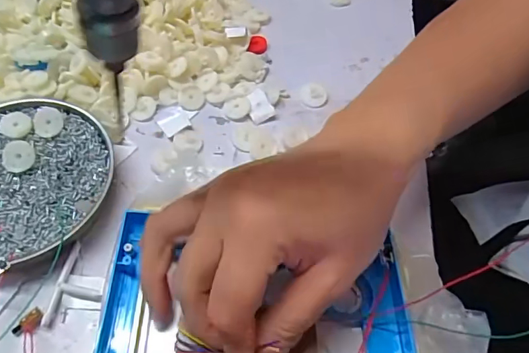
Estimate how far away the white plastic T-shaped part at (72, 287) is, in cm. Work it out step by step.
Edges: (79, 242), (44, 328)
True span ≈ 5.9 cm
Span in the image = √((79 - 44)² + (328 - 242)²) = 93 px
Focal length ≈ 450 px
Depth = focal length · true span / span in the image = 450 · 5.9 / 93 = 28.5 cm
